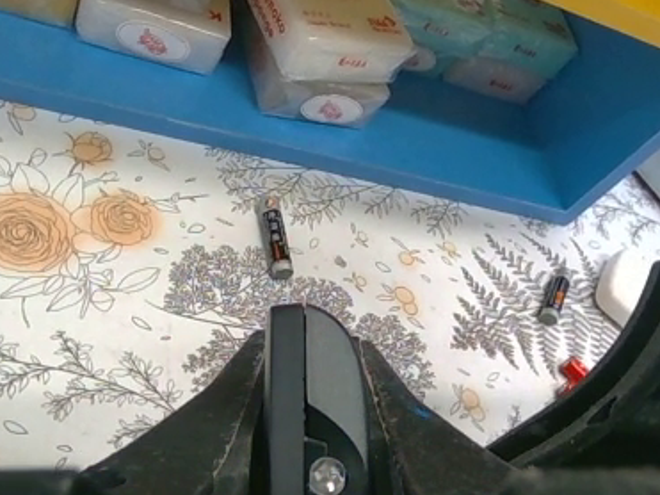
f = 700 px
Operator: How far does the camera sit from point (4, 184)? Answer in inches.
Robot: The camera is 11.2 inches from point (4, 184).
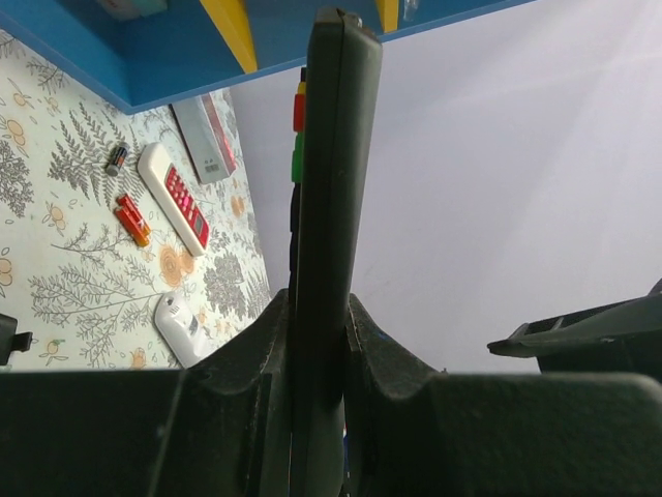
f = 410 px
Operator: How far does the camera sit from the black remote control at (326, 207)? Answer in inches.
Robot: The camera is 3.2 inches from the black remote control at (326, 207).
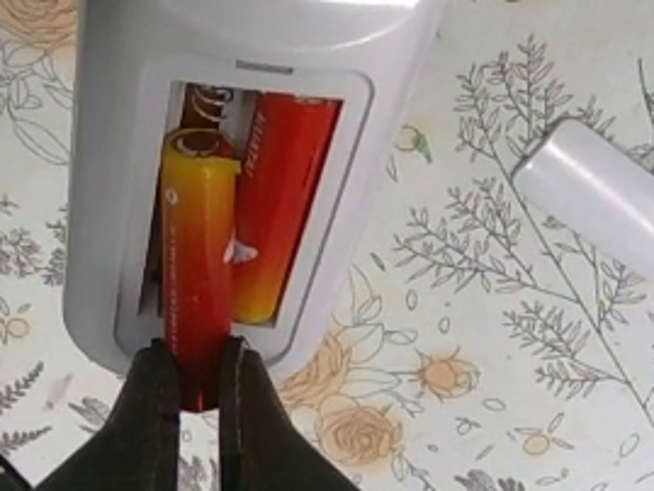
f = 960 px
Operator: How far does the camera sit from the white battery cover at (609, 195)? Answer in inches.
Robot: The camera is 11.8 inches from the white battery cover at (609, 195).
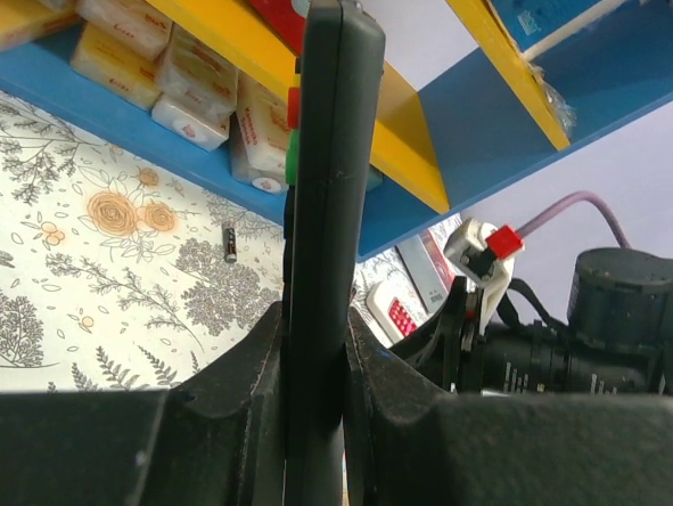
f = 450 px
Operator: How far does the camera sit from the black remote at (327, 155)? Answer in inches.
Robot: The camera is 2.9 inches from the black remote at (327, 155).
